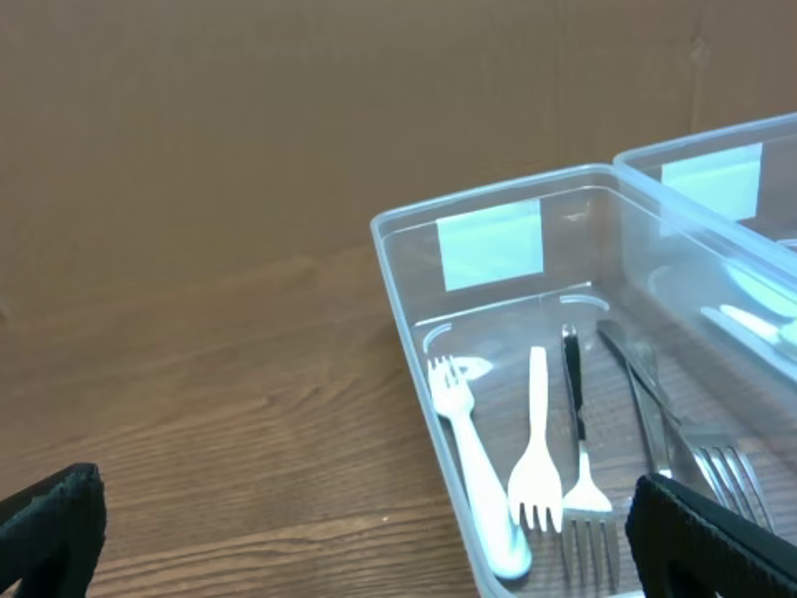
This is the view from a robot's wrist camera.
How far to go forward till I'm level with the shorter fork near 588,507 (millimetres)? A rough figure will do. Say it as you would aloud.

One hundred twenty-six millimetres.

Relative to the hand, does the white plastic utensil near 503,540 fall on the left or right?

Right.

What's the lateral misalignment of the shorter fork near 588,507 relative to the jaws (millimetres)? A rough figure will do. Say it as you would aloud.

Right: one hundred ten millimetres.

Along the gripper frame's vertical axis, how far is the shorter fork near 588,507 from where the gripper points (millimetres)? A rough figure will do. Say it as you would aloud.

Down: one hundred thirty-nine millimetres.

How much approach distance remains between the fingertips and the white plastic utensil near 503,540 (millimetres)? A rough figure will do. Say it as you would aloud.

One hundred ten millimetres.

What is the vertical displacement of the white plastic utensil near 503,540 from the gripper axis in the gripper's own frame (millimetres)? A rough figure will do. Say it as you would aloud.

Down: one hundred forty-four millimetres.

